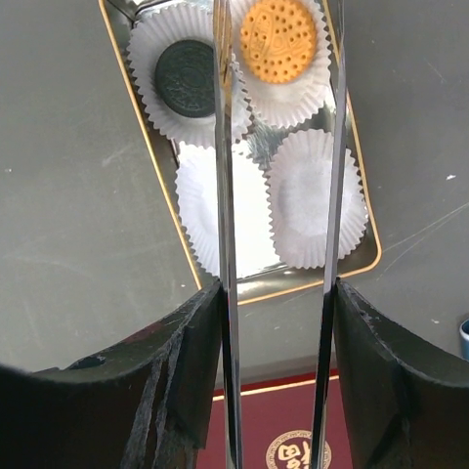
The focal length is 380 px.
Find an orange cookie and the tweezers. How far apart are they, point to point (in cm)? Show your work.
Orange cookie: at (278, 33), depth: about 22.5 cm
Tweezers: at (222, 19), depth: about 22.3 cm
Gap across the image: about 3.4 cm
Depth gap = 22.5 - 22.3 = 0.2 cm
Straight-line distance = sqrt(gap across the image^2 + depth gap^2) = sqrt(3.4^2 + 0.2^2) = 3.4 cm
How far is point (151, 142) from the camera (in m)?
0.218
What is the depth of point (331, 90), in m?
0.236
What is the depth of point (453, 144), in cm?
26.7
